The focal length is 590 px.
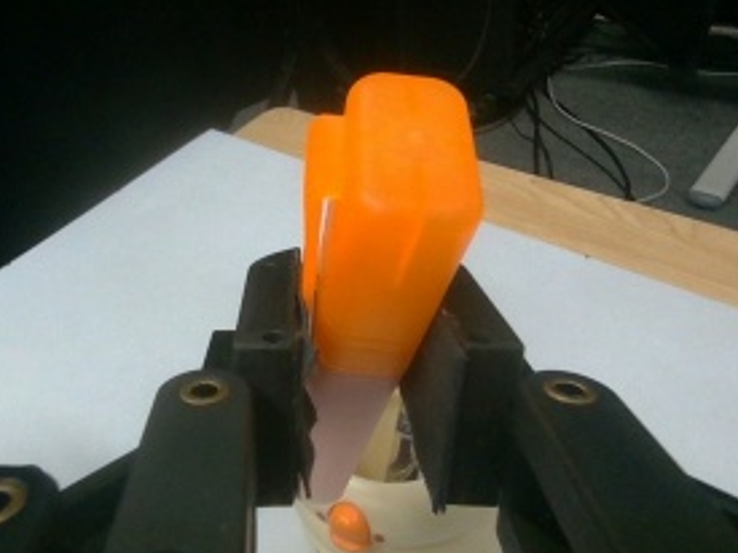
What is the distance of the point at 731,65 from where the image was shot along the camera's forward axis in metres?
1.780

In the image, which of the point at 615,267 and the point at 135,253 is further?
the point at 135,253

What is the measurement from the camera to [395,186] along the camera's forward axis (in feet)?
0.222

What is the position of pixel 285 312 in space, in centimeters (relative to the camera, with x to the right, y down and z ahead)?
(-1.2, 0.5, 8.4)

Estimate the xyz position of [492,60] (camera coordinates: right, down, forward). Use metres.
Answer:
(0.320, -0.572, 1.587)

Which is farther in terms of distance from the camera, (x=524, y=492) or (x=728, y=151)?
(x=728, y=151)

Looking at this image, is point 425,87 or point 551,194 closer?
point 425,87

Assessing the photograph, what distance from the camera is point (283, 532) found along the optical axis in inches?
11.73

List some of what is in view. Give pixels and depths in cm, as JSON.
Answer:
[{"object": "holder", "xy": [369, 540], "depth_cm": 21.0}, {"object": "orange cap", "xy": [393, 224], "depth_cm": 6.8}]

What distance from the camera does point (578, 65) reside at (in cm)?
192.5

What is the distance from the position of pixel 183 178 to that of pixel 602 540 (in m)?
0.544

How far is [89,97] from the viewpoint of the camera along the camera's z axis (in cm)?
92.0

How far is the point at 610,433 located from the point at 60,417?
0.377 metres

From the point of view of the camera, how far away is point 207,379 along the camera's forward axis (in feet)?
0.231

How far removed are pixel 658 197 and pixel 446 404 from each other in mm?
1527

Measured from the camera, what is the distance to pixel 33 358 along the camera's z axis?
1.301 feet

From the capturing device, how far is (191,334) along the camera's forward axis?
402mm

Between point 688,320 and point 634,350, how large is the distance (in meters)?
0.042
